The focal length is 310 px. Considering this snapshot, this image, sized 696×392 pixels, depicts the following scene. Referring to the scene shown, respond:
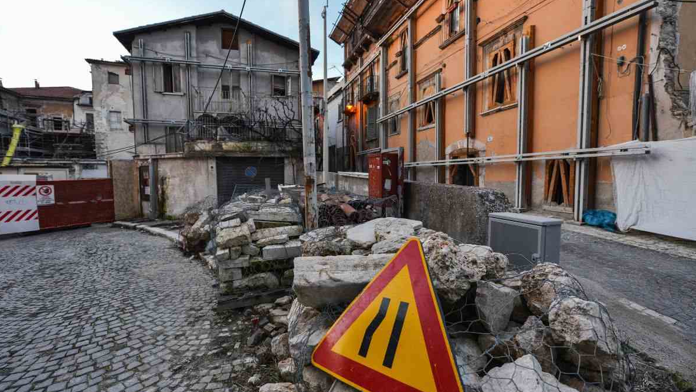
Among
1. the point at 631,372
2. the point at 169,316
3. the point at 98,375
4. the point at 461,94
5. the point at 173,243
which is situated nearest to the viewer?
the point at 631,372

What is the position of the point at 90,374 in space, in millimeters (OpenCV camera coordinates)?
(-2585, 1783, 3015)

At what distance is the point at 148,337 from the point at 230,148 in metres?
11.6

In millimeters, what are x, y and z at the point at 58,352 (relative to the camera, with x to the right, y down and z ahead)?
(-3265, 1761, 3390)

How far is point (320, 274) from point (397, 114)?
44.7 ft

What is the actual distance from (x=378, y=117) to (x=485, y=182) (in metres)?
9.15

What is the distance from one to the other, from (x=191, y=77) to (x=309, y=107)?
54.8 feet

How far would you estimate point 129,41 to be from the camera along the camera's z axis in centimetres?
1784

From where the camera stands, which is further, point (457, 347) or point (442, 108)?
point (442, 108)

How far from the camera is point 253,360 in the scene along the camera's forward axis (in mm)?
3146

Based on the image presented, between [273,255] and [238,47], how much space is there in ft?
60.2

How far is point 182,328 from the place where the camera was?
12.9ft

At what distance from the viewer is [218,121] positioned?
16.3 metres

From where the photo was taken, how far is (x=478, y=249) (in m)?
2.68

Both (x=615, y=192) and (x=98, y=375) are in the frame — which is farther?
(x=615, y=192)

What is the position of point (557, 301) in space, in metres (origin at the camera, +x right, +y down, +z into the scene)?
(1.31, 0.66, 1.92)

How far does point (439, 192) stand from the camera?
17.0 ft

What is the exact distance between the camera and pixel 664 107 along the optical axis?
566cm

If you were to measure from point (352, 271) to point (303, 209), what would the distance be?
3.79 metres

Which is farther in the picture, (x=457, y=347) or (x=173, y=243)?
(x=173, y=243)

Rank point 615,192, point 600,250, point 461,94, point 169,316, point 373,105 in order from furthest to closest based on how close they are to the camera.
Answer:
point 373,105, point 461,94, point 615,192, point 600,250, point 169,316

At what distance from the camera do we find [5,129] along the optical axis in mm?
29759

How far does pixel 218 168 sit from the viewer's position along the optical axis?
1421 cm
